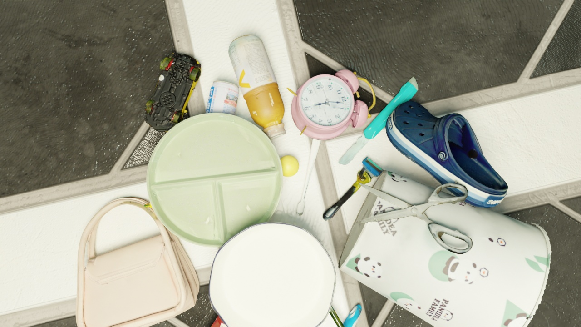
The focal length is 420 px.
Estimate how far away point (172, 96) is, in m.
0.752
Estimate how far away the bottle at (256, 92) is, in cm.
76.3
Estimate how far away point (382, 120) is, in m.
0.785
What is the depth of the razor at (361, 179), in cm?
77.7
